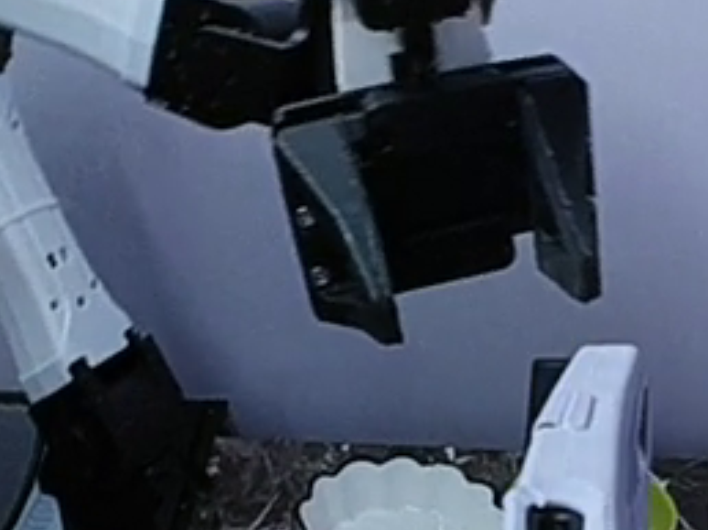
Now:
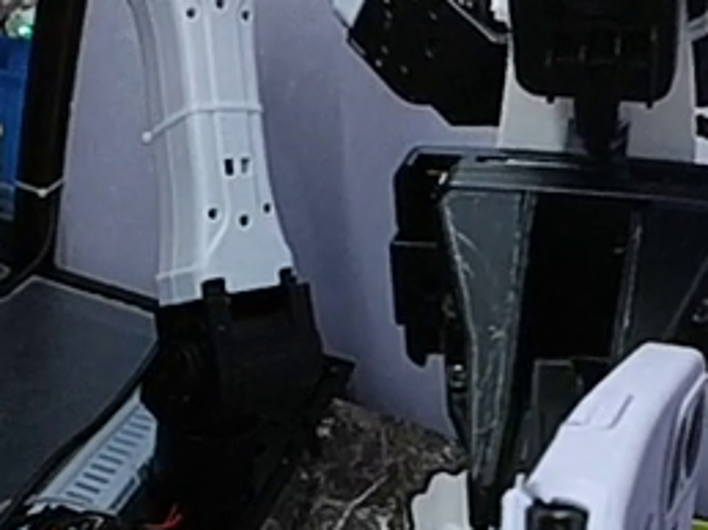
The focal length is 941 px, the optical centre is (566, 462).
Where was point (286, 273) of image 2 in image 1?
[131, 333]
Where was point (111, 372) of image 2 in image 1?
[9, 470]
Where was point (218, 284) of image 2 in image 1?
[81, 363]
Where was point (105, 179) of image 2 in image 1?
out of view
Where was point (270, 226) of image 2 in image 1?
[102, 298]
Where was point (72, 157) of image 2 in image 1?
out of view
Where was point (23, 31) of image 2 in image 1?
out of view
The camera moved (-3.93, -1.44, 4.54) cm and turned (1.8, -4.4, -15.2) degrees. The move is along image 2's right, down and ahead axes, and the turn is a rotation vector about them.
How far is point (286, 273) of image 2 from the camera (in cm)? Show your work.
Match in image 1: (131, 333)
Lens distortion: too large to triangulate
Depth by eye ≈ 47.6 cm
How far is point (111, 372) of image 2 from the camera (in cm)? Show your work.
Match in image 1: (9, 470)
Lens distortion: too large to triangulate
Depth by eye ≈ 62.1 cm
